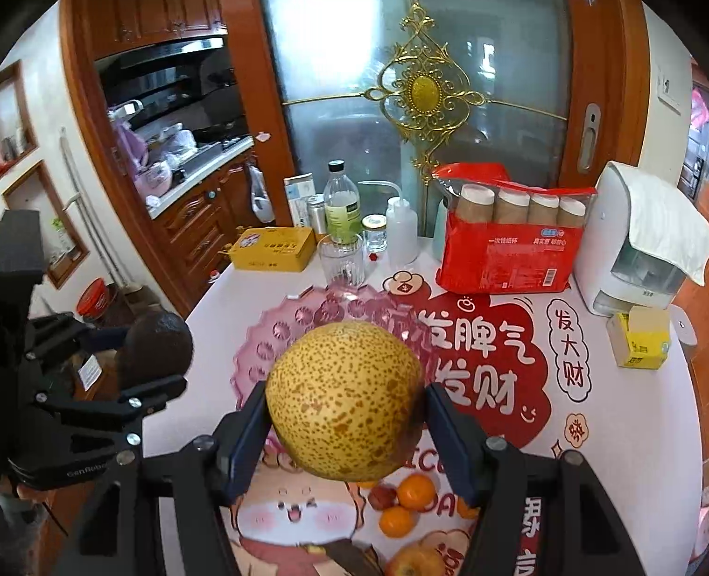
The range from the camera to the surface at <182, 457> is 6 cm.
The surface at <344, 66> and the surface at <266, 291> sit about 50 cm from each other.
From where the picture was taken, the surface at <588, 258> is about 42 cm away.
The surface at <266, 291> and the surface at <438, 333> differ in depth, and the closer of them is the surface at <438, 333>.
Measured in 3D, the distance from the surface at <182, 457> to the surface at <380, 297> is 39 cm.
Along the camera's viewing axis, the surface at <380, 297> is 44 cm out.
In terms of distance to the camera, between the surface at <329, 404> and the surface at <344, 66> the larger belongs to the surface at <344, 66>.
